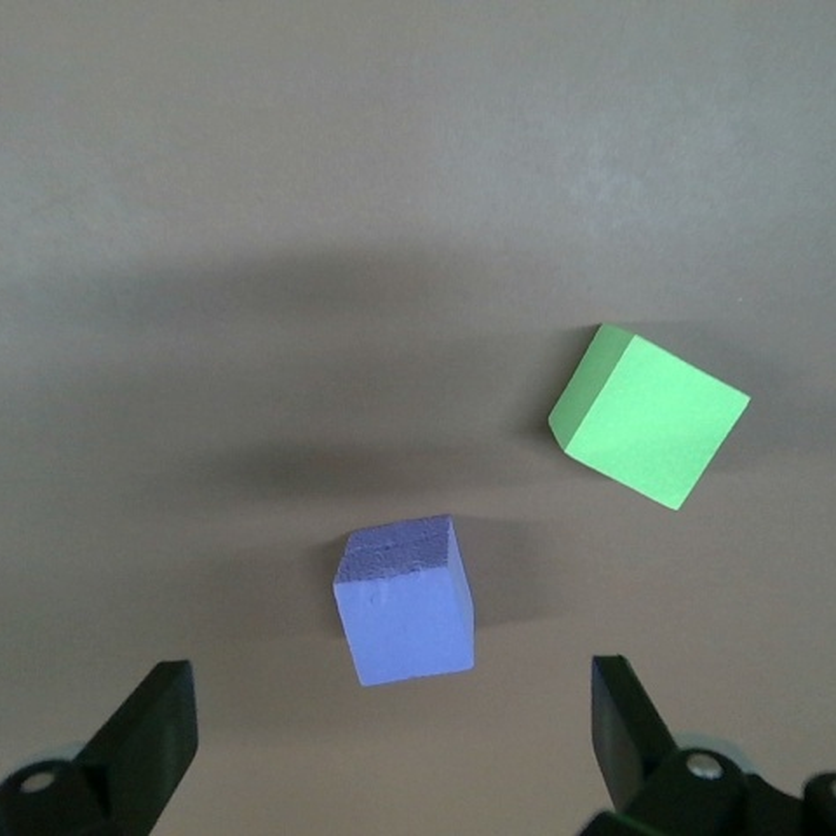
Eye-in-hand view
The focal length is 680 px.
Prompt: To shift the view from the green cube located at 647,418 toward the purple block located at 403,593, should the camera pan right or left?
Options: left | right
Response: left

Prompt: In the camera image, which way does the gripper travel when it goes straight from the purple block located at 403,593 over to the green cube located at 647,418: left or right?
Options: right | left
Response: right

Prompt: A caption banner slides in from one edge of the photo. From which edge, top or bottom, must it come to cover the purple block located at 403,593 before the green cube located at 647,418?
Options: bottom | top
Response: bottom

